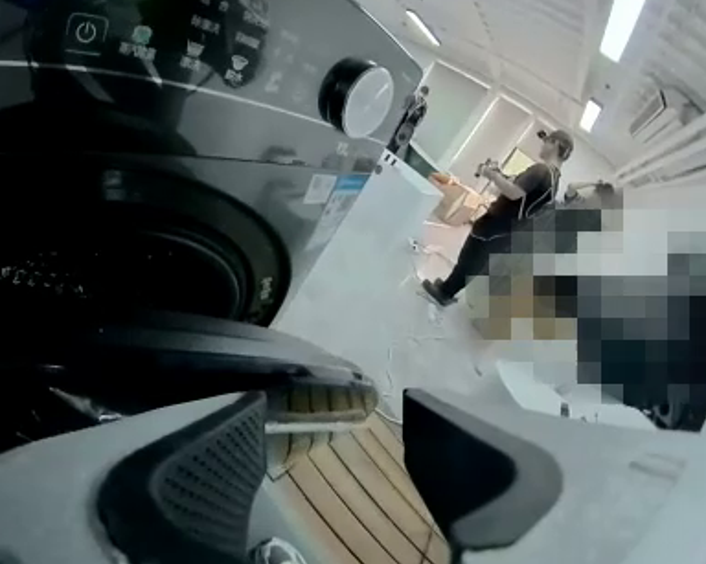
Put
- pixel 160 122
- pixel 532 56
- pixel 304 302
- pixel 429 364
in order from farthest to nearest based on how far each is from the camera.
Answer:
pixel 532 56 → pixel 429 364 → pixel 304 302 → pixel 160 122

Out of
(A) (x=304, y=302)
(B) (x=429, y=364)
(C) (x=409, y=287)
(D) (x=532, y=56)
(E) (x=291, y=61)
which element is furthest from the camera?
(D) (x=532, y=56)

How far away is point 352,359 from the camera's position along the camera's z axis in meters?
1.475

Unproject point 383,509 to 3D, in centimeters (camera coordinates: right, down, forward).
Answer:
(10.9, 76.6, 80.1)

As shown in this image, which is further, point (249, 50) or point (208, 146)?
point (208, 146)

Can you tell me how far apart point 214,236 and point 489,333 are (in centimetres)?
262.3

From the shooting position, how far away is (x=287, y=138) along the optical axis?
0.632 ft

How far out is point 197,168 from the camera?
15.6cm

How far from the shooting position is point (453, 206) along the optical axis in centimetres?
449.2

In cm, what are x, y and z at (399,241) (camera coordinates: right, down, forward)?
(49.9, -42.6, 290.8)

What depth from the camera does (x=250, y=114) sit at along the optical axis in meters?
0.156

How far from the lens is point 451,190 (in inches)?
175.30

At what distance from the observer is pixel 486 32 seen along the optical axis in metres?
2.965

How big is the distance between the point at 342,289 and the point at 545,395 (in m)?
1.353

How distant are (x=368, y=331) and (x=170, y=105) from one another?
165.0 centimetres

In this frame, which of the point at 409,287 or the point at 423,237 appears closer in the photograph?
the point at 409,287

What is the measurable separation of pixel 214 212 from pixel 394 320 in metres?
1.799

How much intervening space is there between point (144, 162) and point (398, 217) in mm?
2800

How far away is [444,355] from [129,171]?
2070 mm

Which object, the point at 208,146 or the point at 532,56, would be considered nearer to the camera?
the point at 208,146

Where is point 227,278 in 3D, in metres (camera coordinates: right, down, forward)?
(-0.132, -0.003, 0.274)

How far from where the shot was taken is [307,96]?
175mm

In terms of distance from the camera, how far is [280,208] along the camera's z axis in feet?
0.811
